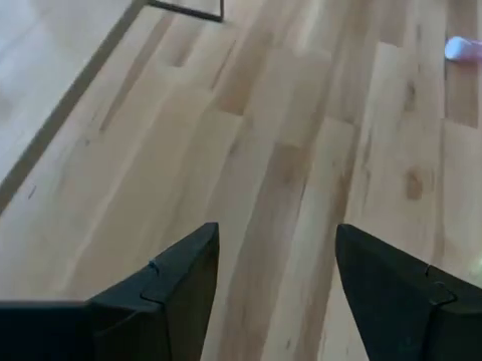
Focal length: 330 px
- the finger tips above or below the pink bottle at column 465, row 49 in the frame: Below
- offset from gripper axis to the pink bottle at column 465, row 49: Right by 252 mm, up by 75 mm
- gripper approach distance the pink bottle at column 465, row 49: 339 mm
